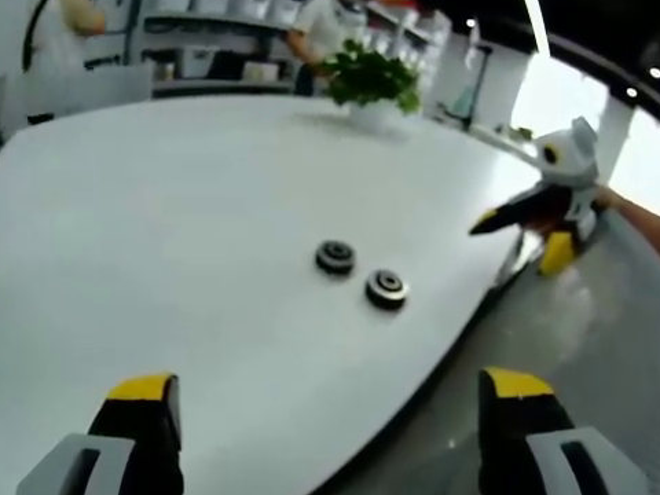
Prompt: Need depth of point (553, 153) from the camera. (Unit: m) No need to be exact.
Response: Roughly 0.24 meters.

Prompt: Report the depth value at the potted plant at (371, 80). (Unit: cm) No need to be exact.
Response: It's 79 centimeters away.

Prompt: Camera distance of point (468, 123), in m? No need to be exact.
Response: Its depth is about 1.87 meters.

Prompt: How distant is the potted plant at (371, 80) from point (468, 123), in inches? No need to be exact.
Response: Straight line: 58 inches.

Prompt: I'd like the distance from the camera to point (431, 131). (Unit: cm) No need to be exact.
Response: Close to 132 centimeters.

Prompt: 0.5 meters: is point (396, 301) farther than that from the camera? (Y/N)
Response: N

